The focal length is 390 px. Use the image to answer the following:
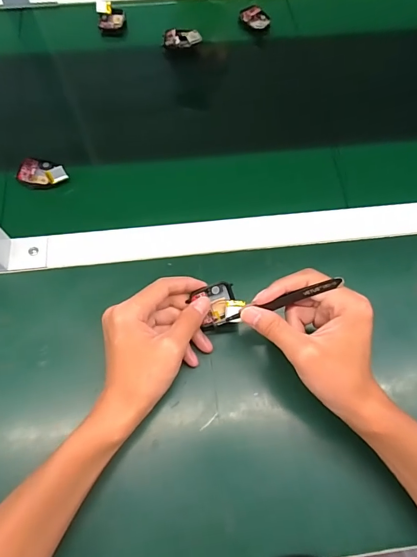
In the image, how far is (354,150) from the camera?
128.7cm

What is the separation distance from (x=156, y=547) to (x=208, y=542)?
0.045 meters

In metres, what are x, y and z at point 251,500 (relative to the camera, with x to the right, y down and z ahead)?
(0.039, 0.198, 0.346)

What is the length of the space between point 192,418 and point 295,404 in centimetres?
10.0

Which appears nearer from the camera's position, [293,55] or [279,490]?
[279,490]

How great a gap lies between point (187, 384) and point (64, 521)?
14.9 cm

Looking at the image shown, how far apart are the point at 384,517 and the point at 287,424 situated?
0.111 m

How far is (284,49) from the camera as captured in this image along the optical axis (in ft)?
3.825

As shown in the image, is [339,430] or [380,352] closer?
[339,430]

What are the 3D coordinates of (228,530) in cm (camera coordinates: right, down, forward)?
(1.8, 21.8, 33.6)

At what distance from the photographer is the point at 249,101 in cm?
125.4

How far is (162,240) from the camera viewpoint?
0.442 metres

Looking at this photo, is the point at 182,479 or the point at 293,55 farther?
the point at 293,55

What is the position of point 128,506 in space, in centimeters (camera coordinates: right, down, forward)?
(-7.1, 20.2, 34.5)

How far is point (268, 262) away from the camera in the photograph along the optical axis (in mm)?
432

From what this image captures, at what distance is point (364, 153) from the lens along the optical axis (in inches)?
50.34

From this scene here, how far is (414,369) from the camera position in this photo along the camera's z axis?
0.394 meters

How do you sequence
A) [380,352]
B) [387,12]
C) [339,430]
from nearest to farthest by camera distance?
[339,430], [380,352], [387,12]

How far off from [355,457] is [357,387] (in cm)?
9.3

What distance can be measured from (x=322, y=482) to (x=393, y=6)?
120.9cm

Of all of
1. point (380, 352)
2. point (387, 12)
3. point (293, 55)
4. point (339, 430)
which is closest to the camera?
point (339, 430)

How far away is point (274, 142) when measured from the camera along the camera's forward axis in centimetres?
132.6

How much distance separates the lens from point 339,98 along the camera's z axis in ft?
4.002
